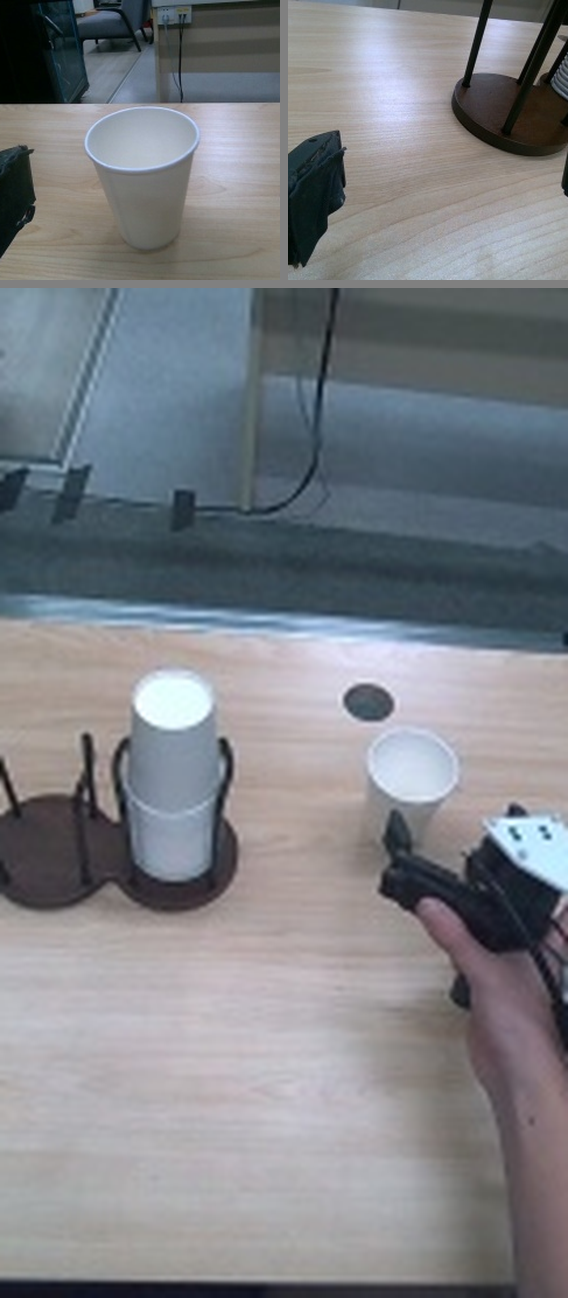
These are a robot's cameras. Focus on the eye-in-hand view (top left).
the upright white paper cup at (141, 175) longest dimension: 101 millimetres
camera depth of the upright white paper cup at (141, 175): 139 millimetres
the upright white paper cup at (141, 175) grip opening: 61 millimetres
